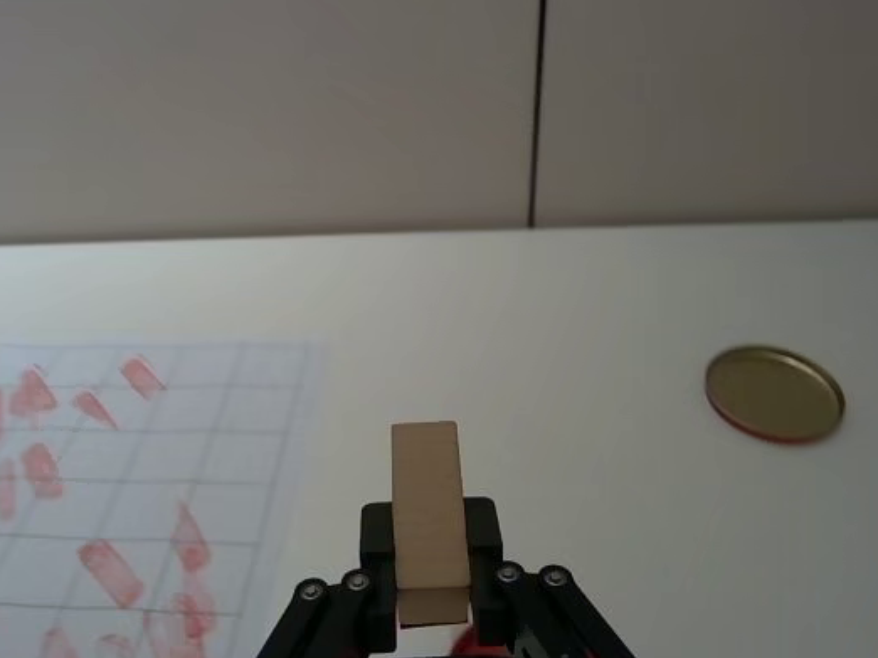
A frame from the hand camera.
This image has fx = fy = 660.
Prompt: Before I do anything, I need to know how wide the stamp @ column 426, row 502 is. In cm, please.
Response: Probably around 1.7 centimeters.

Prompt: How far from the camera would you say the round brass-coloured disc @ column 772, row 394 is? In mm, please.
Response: Around 344 millimeters.

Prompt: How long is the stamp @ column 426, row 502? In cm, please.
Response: Around 4.8 centimeters, longest side.

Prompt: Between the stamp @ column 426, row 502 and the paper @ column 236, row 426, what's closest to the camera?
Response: It looks like the stamp is nearer.

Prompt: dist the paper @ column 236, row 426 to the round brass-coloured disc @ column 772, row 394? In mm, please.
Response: I'd say 283 millimeters.

